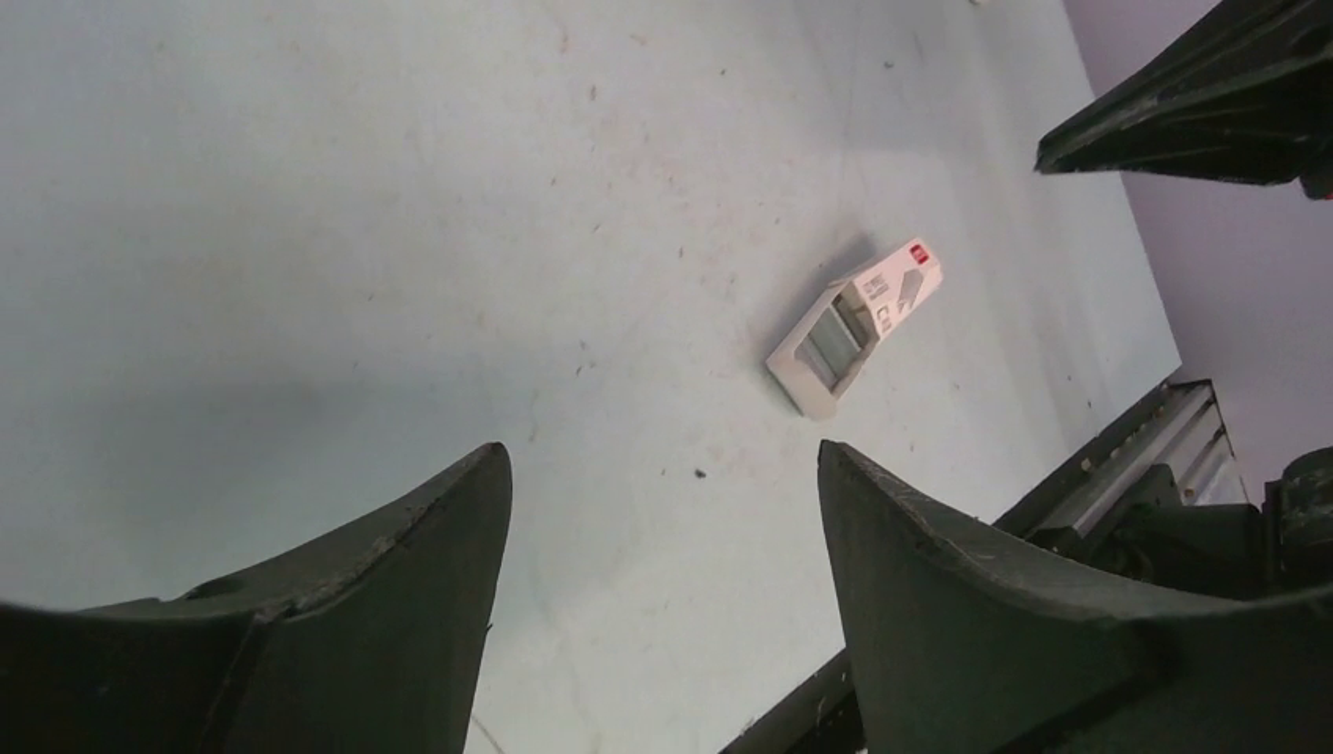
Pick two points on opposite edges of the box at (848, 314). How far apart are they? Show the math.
True span ≈ 3.2 cm
Edges: (823, 294), (880, 341)
Span in the image = √((880 − 823)² + (341 − 294)²) = 74 px
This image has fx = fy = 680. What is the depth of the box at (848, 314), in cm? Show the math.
Distance = focal length × true span ÷ span in the image = 680 × 3.2 ÷ 74 = 29.4 cm
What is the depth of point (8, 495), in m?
0.123
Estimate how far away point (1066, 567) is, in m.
0.082
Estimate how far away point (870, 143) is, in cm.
34.5
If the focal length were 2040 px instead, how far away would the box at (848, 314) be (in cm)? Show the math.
Distance = focal length × true span ÷ span in the image = 2040 × 3.2 ÷ 74 = 88.2 cm
